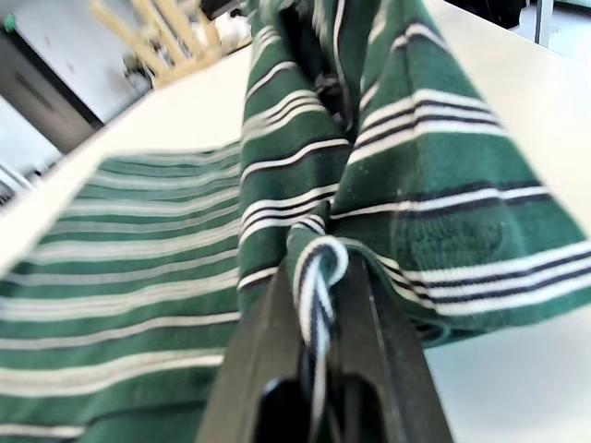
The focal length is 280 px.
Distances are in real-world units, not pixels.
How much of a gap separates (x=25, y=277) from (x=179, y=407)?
0.19 metres

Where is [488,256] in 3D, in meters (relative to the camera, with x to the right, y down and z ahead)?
(0.043, 0.004, 0.066)

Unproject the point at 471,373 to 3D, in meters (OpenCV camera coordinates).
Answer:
(0.056, 0.046, 0.094)

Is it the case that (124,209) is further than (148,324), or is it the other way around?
(124,209)

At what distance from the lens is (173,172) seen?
0.903ft

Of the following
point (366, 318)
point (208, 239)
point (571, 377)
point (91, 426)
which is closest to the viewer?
point (366, 318)

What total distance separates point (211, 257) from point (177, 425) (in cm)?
8.4

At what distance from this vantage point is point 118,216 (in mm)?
244

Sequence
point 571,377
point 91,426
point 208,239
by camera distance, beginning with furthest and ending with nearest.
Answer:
1. point 208,239
2. point 91,426
3. point 571,377

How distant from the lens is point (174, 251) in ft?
0.63

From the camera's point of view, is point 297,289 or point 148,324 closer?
point 297,289

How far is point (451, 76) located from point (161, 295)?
17.8cm

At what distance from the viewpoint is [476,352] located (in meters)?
0.10

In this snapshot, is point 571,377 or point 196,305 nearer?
point 571,377

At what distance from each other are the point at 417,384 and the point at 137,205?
0.27 metres

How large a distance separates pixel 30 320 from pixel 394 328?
9.44 inches

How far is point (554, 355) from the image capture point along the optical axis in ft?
0.29

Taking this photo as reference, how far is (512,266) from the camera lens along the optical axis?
0.06 m

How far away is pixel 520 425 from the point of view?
83 millimetres

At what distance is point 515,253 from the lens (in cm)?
6.3

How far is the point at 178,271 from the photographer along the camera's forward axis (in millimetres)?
174

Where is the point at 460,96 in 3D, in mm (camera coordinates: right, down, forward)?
(42, -38, 76)
